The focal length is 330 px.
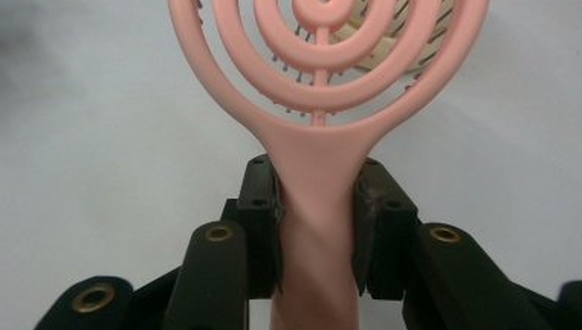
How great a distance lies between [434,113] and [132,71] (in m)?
0.222

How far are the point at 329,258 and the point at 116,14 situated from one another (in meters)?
0.303

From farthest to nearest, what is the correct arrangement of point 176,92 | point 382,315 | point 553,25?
point 553,25 > point 176,92 > point 382,315

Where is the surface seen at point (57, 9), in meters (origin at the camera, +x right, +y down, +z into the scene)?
(-0.211, -0.140, 0.290)

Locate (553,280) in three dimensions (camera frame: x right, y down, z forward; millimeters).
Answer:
(131, 58, 170)

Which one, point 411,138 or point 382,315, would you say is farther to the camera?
point 411,138

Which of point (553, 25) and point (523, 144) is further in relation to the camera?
point (553, 25)

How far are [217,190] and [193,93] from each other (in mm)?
82

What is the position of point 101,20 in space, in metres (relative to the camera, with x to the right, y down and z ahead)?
(-0.165, -0.126, 0.281)

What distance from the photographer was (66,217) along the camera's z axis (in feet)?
0.606

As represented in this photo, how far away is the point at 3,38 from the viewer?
10.53 inches

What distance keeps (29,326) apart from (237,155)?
136 millimetres

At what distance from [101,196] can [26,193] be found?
0.047 metres

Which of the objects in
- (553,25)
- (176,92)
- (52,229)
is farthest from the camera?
(553,25)

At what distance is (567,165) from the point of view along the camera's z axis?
206 mm

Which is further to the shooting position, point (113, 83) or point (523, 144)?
point (113, 83)

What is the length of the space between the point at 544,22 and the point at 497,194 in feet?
0.602

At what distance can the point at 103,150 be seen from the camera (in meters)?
0.210

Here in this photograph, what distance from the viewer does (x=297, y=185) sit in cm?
8.4

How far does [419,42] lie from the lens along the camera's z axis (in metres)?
0.076

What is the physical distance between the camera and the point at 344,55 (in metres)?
0.080

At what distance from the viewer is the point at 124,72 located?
24.8 centimetres

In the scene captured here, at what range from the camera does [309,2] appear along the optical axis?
0.255 ft
